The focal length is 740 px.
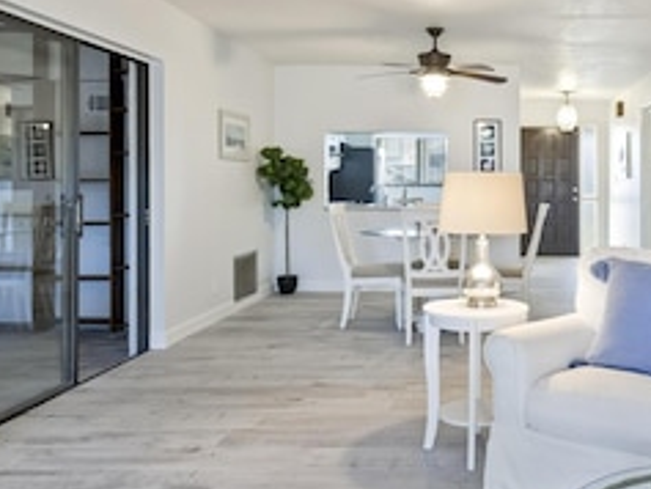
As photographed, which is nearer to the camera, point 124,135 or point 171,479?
point 171,479

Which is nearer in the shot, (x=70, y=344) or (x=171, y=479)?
(x=171, y=479)

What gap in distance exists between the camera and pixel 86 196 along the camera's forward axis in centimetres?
569

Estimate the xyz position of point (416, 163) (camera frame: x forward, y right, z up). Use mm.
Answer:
(7442, 963, 837)

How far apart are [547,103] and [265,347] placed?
6.74m

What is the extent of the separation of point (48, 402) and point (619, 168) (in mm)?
7847

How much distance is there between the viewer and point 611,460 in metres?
2.26

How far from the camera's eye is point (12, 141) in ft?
13.1

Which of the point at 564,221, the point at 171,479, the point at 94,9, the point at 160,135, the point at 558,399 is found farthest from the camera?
the point at 564,221

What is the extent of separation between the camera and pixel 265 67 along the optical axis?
737 cm

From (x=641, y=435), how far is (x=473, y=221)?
1108 millimetres

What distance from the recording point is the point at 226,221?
6.49 meters

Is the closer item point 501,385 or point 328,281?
point 501,385

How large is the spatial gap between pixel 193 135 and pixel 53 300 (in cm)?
180

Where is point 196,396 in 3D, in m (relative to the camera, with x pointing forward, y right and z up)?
(4.14, -0.60, -0.76)

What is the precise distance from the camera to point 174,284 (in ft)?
18.0

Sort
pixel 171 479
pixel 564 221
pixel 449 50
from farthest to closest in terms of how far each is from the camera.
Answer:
pixel 564 221, pixel 449 50, pixel 171 479

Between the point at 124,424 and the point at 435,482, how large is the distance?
1608 millimetres

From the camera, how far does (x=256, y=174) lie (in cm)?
721

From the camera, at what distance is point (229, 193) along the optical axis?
6.54 meters

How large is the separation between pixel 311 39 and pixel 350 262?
1.96m

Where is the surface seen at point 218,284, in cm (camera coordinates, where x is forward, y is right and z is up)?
(633, -77, -29)

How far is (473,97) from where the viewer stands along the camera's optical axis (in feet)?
23.8
